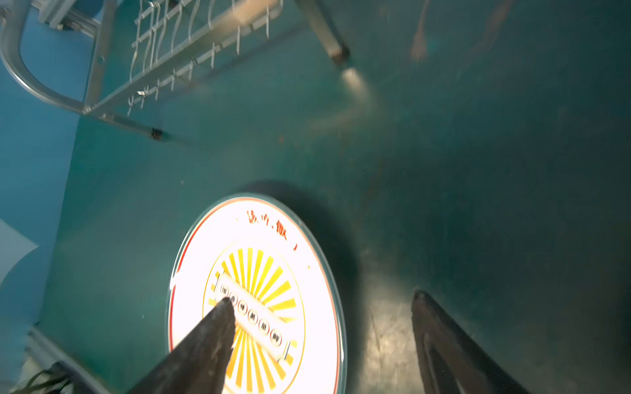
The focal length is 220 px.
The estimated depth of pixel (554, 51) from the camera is five inches.
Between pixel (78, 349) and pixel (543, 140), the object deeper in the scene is pixel (78, 349).
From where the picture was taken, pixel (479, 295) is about five inches away.
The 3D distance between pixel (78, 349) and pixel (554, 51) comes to twenty-seven inches.
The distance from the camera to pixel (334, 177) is seven inches.
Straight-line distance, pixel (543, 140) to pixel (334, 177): five inches.
